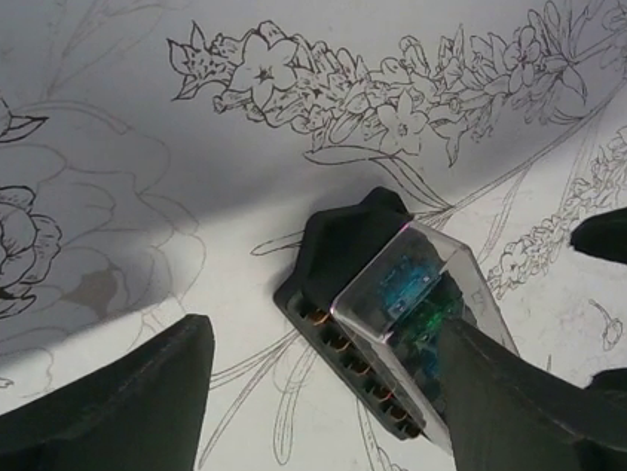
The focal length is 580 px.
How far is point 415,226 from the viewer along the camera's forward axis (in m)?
0.17

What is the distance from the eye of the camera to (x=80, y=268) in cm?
14.5

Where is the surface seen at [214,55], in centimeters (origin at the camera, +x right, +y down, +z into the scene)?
(-2.5, -4.5, 14.9)

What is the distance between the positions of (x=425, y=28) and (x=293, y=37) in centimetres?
4.9

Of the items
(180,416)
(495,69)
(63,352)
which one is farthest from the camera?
(495,69)

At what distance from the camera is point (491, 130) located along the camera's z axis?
215mm

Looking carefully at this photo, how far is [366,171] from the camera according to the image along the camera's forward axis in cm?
18.7

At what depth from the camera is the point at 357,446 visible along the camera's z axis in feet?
0.74

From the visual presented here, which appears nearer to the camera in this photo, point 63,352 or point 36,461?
point 36,461

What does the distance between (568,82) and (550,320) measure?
0.11 meters

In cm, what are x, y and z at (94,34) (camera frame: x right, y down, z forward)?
(-4.9, -4.5, 13.2)

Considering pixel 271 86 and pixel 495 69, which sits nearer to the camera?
pixel 271 86

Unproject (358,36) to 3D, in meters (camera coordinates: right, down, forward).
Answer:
(0.013, -0.058, 0.171)

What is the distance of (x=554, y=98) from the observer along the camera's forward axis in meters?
0.23

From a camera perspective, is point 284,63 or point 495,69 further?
point 495,69

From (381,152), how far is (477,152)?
47 mm

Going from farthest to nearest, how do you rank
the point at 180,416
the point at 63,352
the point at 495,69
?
1. the point at 495,69
2. the point at 63,352
3. the point at 180,416

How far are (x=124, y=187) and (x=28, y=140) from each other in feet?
0.08

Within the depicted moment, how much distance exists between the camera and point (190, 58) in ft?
0.48

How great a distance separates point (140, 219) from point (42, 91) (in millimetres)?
37

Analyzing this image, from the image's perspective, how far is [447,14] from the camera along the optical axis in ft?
0.62

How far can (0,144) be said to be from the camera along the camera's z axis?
128mm

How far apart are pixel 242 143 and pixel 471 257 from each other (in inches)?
2.94
